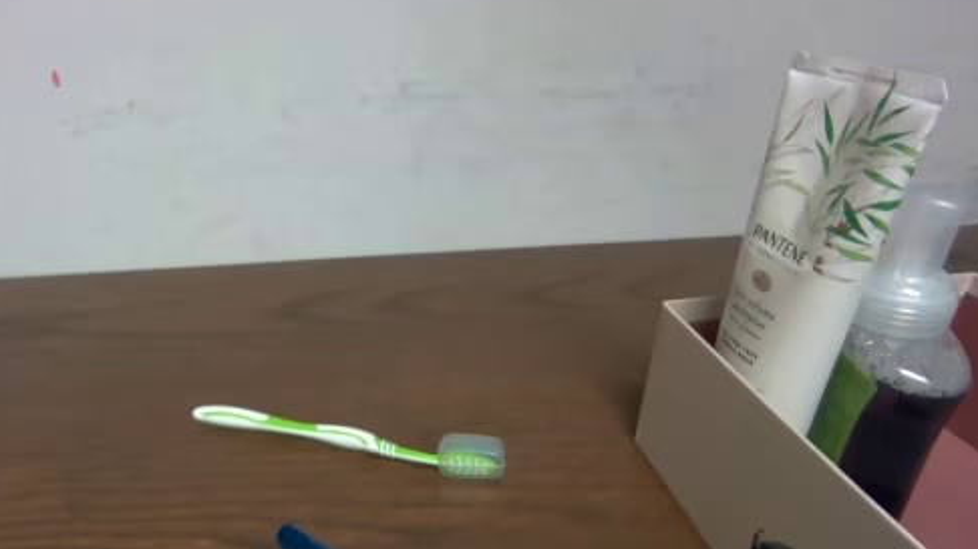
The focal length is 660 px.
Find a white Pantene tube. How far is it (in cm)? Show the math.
Position in the image: (860, 109)
Opposite edges: (745, 375), (874, 67)
Apparent span = √((874 - 745)² + (375 - 67)²) = 334 px
Physical span ≈ 12.6 cm
Distance from the camera = focal length · physical span / apparent span = 660 · 12.6 / 334 = 24.9 cm
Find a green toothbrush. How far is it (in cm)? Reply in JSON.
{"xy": [471, 455], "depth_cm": 35.5}
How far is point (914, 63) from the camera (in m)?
0.586
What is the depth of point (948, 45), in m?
0.582
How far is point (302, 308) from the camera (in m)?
0.528
